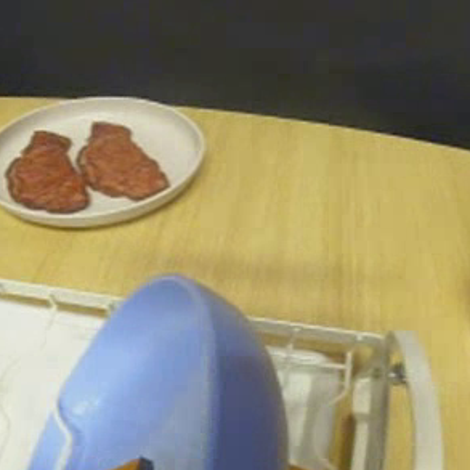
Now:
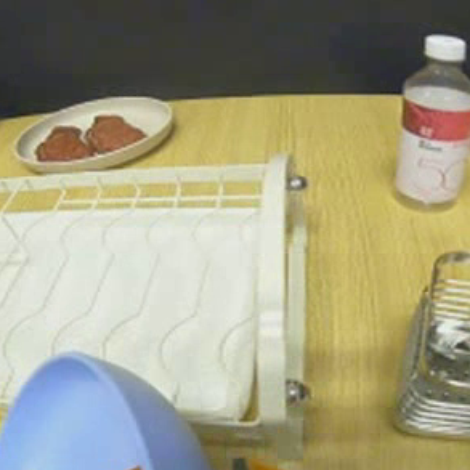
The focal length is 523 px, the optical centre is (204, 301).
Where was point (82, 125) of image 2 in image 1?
[74, 136]
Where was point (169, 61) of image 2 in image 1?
[206, 57]
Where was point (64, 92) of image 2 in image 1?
[58, 78]
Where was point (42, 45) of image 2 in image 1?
[38, 7]
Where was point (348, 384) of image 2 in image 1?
out of view
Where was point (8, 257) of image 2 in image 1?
out of view
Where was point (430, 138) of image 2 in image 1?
out of view
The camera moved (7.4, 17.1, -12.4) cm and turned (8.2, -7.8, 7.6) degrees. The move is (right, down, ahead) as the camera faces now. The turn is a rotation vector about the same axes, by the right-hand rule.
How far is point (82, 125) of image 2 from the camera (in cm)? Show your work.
In image 1: (74, 136)
Lens distortion: too large to triangulate
Depth: about 61.6 cm
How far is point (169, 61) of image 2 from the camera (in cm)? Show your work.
In image 1: (206, 57)
Lens distortion: too large to triangulate
Depth: about 65.1 cm
